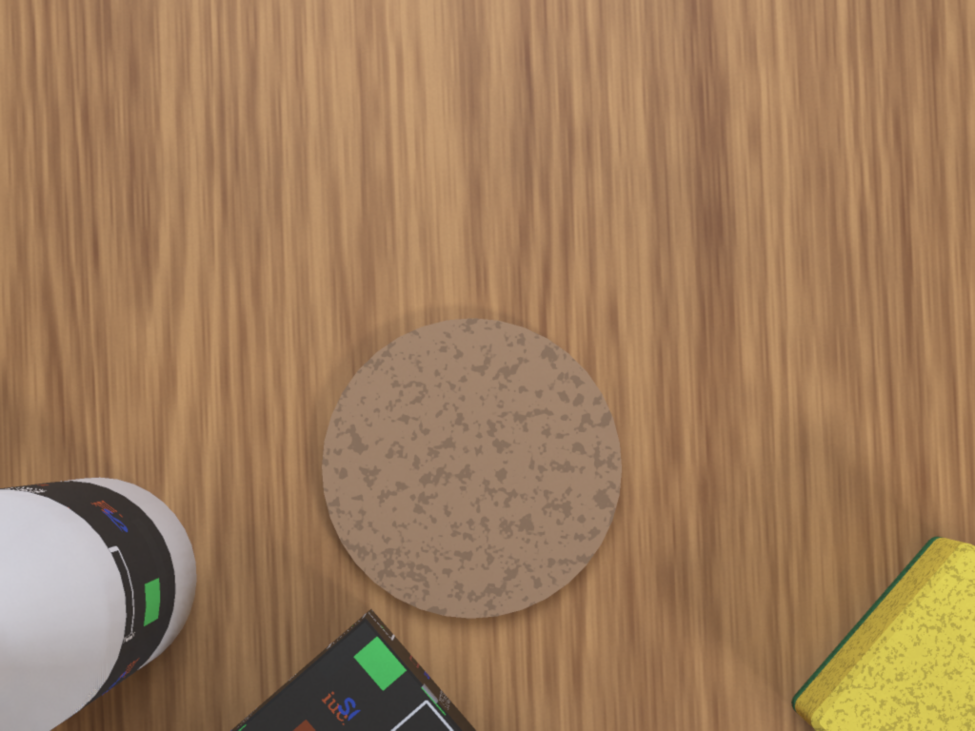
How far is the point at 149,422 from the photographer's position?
1.937ft

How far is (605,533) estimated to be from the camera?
585 mm

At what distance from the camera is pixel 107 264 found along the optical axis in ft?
1.942

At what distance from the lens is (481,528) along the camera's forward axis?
585 mm

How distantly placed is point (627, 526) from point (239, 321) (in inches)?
5.22

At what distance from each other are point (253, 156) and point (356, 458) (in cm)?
9.7

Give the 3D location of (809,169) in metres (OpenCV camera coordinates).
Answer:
(0.098, -0.059, 0.593)

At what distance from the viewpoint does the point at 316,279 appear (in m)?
0.592

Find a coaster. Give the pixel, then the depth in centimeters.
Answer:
[471, 467], 58.6 centimeters

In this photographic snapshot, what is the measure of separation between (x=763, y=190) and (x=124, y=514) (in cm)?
21.5

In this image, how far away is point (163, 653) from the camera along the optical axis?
58.8 centimetres

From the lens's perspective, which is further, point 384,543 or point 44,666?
point 384,543

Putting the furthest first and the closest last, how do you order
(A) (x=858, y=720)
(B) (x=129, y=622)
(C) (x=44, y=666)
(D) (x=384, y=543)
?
(D) (x=384, y=543), (A) (x=858, y=720), (B) (x=129, y=622), (C) (x=44, y=666)

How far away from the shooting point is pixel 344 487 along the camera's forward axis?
1.921 ft

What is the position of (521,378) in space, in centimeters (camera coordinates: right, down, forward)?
(1.0, 0.4, 58.7)

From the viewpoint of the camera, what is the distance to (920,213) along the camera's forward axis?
59.2 cm

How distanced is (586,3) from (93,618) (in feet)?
0.834

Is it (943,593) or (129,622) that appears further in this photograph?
(943,593)
